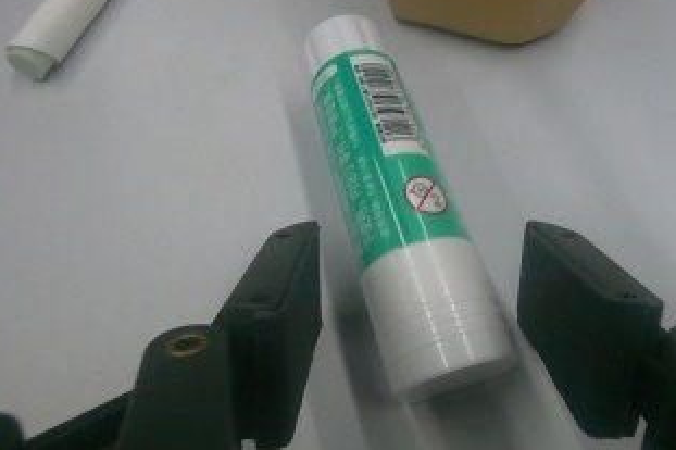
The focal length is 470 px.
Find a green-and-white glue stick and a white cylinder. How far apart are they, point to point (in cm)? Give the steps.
Green-and-white glue stick: at (401, 185), depth ≈ 10.1 cm
White cylinder: at (68, 18), depth ≈ 15.2 cm
Gap in the image plane ≈ 12.0 cm
Depth gap = 15.2 − 10.1 = 5.1 cm
Straight-line distance = √(gap in the image plane² + depth gap²) = √(12.0² + 5.1²) = 13.0 cm
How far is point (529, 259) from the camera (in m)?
0.089
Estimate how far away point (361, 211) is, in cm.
10.3
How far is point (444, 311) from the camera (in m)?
0.089
